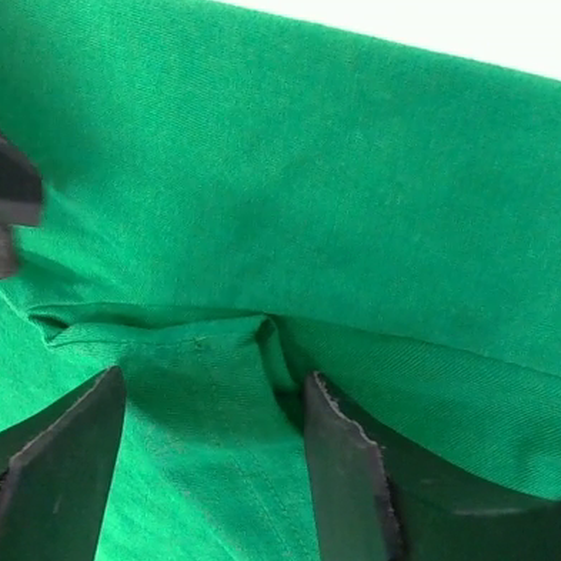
What's the approach distance from the fingertips to the cloth at (287, 197) (cm)?
2.4 cm along the approach axis.
Which way should the end effector shift to line up with the cloth at (287, 197), left or right?
Going by the photo, right.
